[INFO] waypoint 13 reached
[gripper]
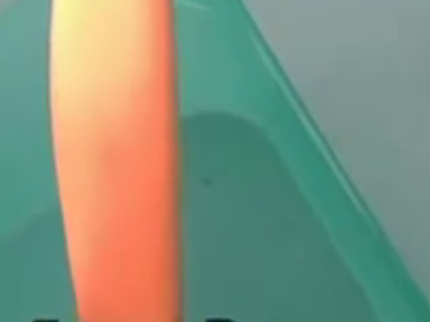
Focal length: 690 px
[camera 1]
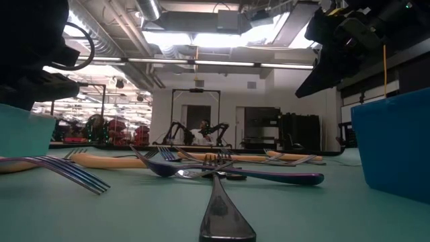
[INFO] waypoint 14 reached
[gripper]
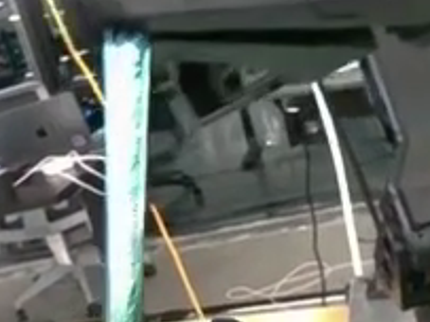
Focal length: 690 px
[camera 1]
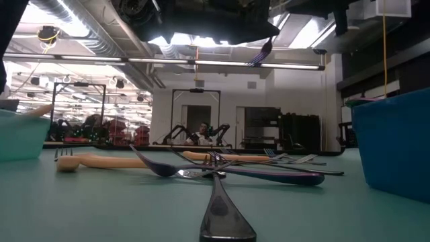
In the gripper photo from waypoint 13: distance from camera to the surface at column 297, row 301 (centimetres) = 16.7
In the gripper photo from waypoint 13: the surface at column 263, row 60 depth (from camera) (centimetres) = 17.8
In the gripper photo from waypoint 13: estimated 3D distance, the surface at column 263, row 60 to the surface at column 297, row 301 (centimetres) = 5.9
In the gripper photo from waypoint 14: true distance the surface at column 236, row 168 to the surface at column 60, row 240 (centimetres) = 110.5
